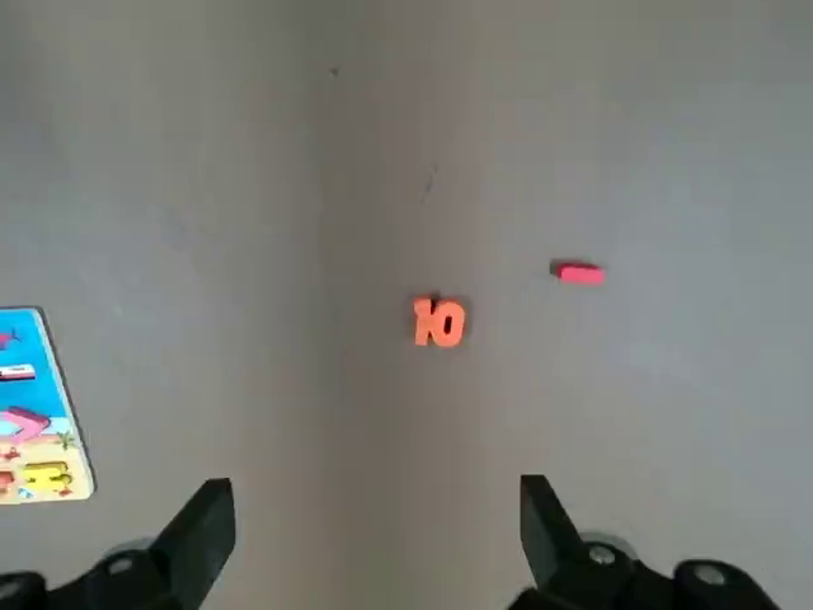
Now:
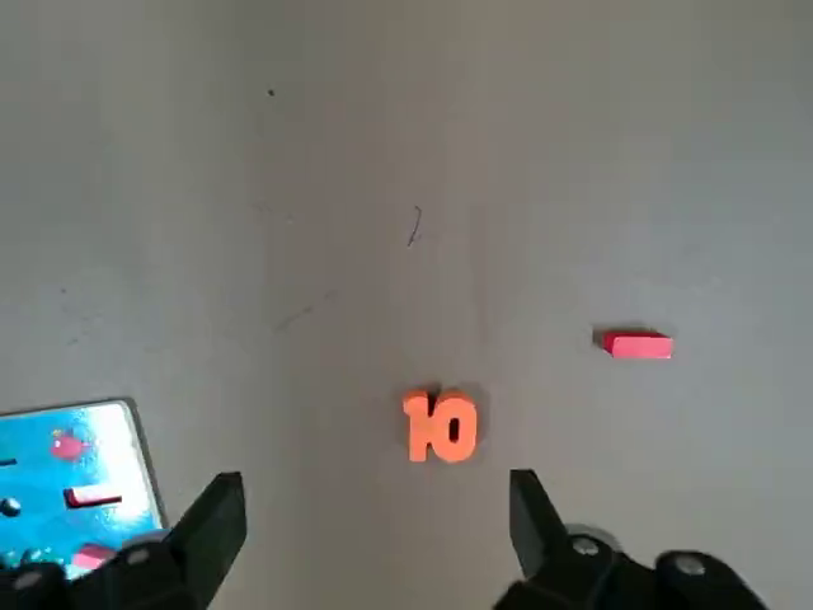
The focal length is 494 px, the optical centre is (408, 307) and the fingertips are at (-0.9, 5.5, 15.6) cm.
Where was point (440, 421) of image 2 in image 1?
[438, 317]
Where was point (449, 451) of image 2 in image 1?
[443, 339]
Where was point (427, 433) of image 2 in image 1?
[429, 326]
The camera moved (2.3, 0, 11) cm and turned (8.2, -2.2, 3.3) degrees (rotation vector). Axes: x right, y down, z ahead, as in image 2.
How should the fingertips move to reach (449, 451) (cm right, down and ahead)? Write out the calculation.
Same point in image 1: (443, 339)
Lens distortion: small
Corrected for the turn = (443, 339) rotated by (-8.2, 2.2, -3.3) degrees = (467, 409)
Shift in y = 409 - 451 = -42 px
Pixels from centre = 409 - 307 = 102 px
Depth = (focal length * move down - pixels from centre * move ahead) / shift = (494 * 0 - 102 * 11) / (-42) = (0 - 1122) / (-42) = -1122 / (-42) = 26.7 cm
Right of the camera = (x - centre x) * depth / focal length = (449 - 408) * 26.7 / 494 = 2.2 cm
Down from the camera = (y - centre y) * depth / focal length = (451 - 307) * 26.7 / 494 = 7.8 cm
From the fingertips = (right, down, depth) - fingertips = (2.2, 7.8, 26.7) - (-0.9, 5.5, 15.6) = (3.1, 2.3, 11.1) cm
Between the fingers? no
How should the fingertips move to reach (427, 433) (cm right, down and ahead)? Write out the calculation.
Same point in image 1: (429, 326)
Lens distortion: small
Corrected for the turn = (429, 326) rotated by (-8.2, 2.2, -3.3) degrees = (452, 396)
Shift in y = 396 - 433 = -37 px
Pixels from centre = 396 - 307 = 89 px
Depth = (focal length * move down - pixels from centre * move ahead) / shift = (494 * 0 - 89 * 11) / (-37) = (0 - 979) / (-37) = -979 / (-37) = 26.5 cm
Right of the camera = (x - centre x) * depth / focal length = (427 - 408) * 26.5 / 494 = 1.0 cm
Down from the camera = (y - centre y) * depth / focal length = (433 - 307) * 26.5 / 494 = 6.8 cm
From the fingertips = (right, down, depth) - fingertips = (1.0, 6.8, 26.5) - (-0.9, 5.5, 15.6) = (1.9, 1.3, 10.9) cm
Between the fingers? no
